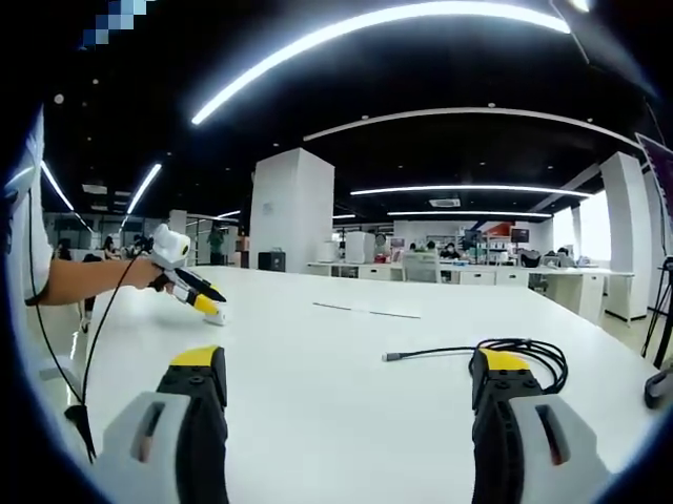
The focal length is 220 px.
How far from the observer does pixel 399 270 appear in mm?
2494

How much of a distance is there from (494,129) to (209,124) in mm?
4194

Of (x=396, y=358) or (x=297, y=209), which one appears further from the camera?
(x=297, y=209)

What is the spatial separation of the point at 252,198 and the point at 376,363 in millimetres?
3940

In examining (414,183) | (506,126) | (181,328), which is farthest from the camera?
(414,183)

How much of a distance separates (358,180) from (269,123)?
8.564ft

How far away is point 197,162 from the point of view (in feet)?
10.90

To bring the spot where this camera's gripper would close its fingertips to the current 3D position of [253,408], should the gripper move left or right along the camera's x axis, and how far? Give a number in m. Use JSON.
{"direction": "left", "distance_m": 0.101}

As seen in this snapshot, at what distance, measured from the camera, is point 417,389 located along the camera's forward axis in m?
0.21

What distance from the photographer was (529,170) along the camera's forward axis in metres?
3.10

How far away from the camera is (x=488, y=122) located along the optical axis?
2234 millimetres

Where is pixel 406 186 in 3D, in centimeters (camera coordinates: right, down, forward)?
(133.6, -163.5, 487.4)

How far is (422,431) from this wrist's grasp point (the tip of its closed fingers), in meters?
0.10

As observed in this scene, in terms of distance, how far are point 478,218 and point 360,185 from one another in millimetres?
3222

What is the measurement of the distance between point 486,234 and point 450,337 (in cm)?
566.5

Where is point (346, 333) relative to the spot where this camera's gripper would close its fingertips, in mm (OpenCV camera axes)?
(-16, 87, 267)

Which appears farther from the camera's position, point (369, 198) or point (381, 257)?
point (369, 198)

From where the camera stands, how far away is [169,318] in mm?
351

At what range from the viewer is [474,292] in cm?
78.9

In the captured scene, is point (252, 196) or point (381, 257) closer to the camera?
point (381, 257)

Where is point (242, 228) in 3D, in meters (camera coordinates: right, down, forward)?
(-1.983, -0.527, 3.786)

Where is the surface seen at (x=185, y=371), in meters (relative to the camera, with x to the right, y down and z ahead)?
(-0.075, 0.053, 0.071)

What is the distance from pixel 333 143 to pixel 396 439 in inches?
150.56

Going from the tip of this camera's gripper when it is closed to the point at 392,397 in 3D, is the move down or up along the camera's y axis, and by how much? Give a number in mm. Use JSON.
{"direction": "down", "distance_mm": 90}

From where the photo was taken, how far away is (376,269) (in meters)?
2.58

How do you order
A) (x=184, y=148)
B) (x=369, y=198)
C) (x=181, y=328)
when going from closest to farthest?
1. (x=181, y=328)
2. (x=184, y=148)
3. (x=369, y=198)

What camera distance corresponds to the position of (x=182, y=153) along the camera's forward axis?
2919mm
